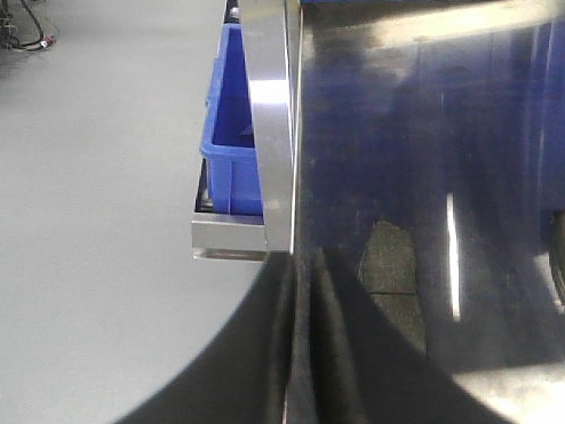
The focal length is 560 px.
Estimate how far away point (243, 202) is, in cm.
92.9
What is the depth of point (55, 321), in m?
1.14
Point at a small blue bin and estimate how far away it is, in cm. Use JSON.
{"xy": [227, 149], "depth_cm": 81.8}
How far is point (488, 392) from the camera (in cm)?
29.2
